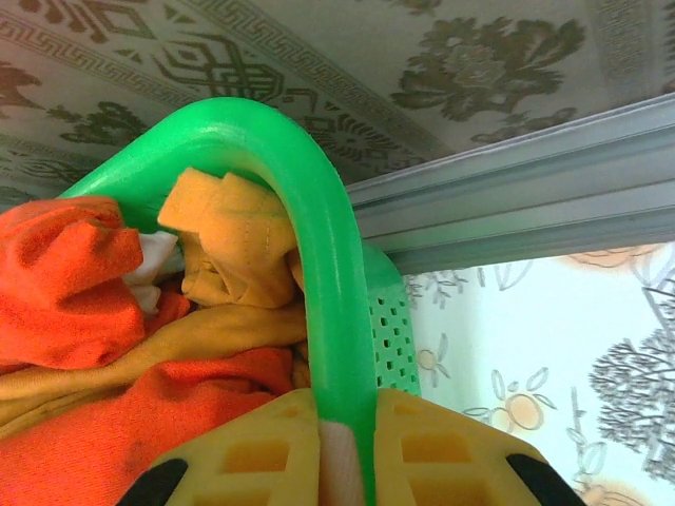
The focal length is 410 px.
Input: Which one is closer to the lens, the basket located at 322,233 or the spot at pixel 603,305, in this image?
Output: I'd say the basket located at 322,233.
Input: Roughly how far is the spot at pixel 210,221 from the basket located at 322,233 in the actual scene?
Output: Roughly 47 mm.
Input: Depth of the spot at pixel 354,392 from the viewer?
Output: 81 mm, roughly.
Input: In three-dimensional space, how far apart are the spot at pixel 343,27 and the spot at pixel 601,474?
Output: Roughly 164 mm.
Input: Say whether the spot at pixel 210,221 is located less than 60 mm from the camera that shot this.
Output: No.
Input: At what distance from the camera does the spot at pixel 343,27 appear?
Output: Estimated at 118 mm.
